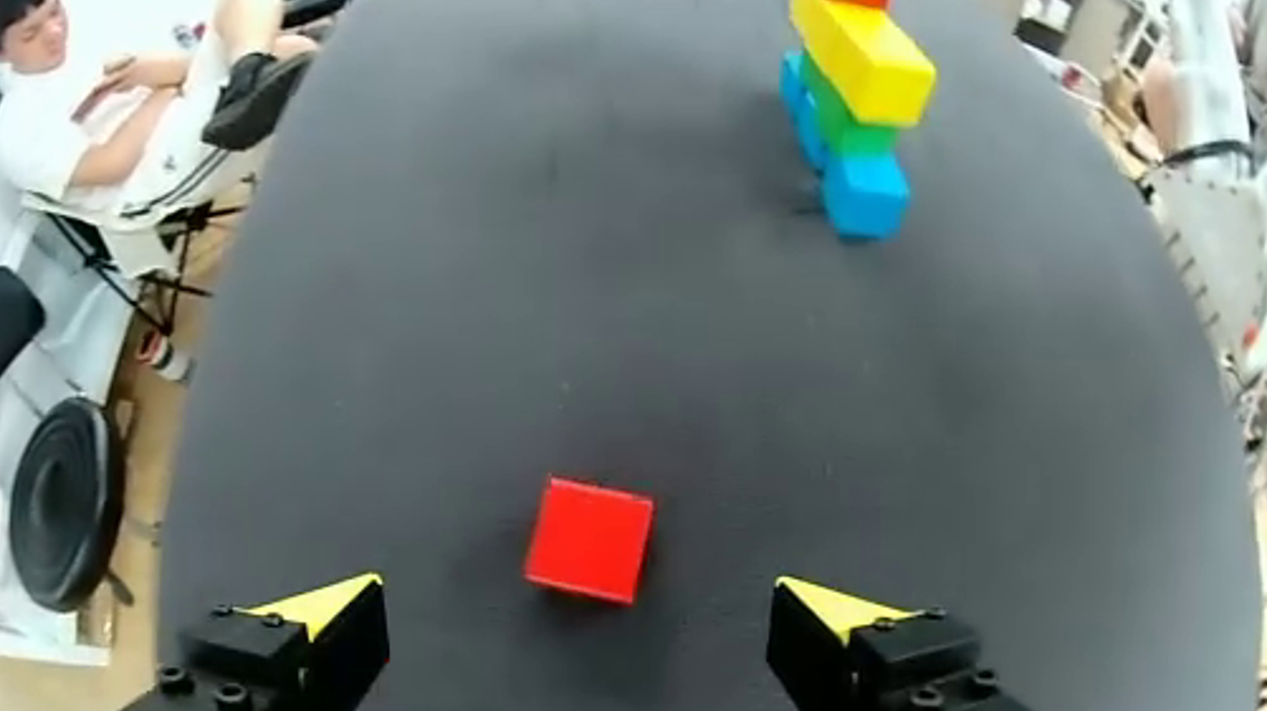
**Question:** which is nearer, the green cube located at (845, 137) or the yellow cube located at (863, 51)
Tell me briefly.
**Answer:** The yellow cube, I think.

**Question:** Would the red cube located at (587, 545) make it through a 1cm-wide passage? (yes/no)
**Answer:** no

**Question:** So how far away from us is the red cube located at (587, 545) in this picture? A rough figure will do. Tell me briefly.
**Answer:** Close to 15cm.

